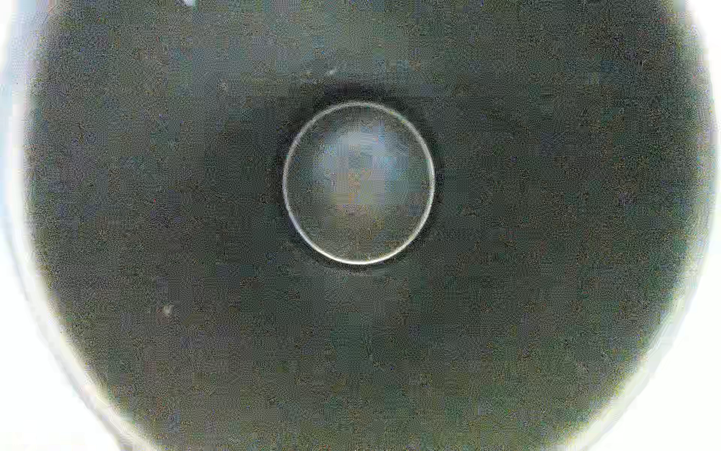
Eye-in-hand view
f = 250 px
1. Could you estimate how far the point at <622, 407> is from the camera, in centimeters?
Approx. 3.6 cm.
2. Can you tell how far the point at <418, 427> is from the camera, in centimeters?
Approx. 6.1 cm.
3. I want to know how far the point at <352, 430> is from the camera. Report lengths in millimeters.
Approx. 67 mm.
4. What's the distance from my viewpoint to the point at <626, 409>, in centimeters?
Approx. 3.6 cm.
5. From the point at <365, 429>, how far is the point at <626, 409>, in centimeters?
Approx. 5.3 cm.
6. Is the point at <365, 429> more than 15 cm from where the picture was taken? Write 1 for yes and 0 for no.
0
